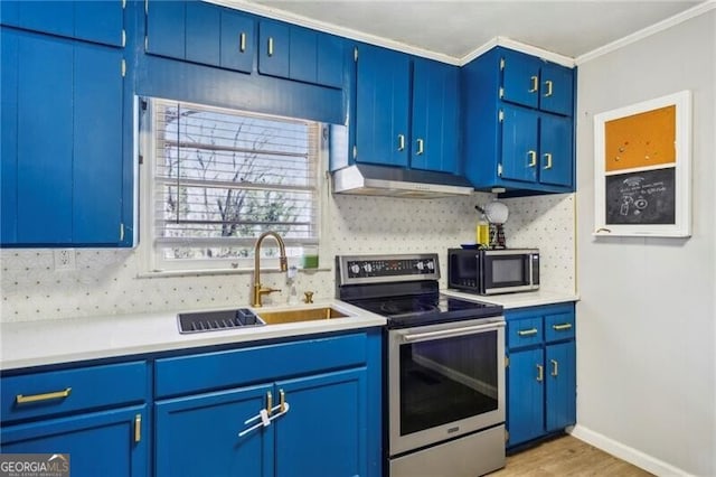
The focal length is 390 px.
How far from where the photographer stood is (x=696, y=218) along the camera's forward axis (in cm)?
198

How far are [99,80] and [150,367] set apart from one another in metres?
1.17

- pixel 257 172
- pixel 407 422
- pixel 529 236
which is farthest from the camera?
pixel 529 236

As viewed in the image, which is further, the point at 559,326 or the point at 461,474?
the point at 559,326

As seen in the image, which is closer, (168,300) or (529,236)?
(168,300)

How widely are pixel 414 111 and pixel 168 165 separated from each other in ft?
4.70

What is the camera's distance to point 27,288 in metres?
1.72

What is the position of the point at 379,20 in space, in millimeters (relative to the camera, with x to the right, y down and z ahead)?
(118, -1173, 2107)

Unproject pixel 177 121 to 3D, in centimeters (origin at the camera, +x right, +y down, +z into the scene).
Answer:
(-95, -61, 205)

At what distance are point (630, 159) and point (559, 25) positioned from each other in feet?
2.79

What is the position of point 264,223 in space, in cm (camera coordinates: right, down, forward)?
(-54, -9, 226)

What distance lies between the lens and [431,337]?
1.93m

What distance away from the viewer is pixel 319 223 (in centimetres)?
239

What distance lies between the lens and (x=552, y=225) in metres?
2.69

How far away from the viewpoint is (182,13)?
70.3 inches

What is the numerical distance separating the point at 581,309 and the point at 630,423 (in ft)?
2.24

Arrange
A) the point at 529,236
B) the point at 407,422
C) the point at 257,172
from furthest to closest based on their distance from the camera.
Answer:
the point at 529,236 > the point at 257,172 > the point at 407,422

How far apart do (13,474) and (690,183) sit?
121 inches

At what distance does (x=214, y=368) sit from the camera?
4.93 feet

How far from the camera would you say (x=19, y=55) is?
4.81 feet

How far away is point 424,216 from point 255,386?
163cm

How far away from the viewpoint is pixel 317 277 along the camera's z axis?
2.36 meters
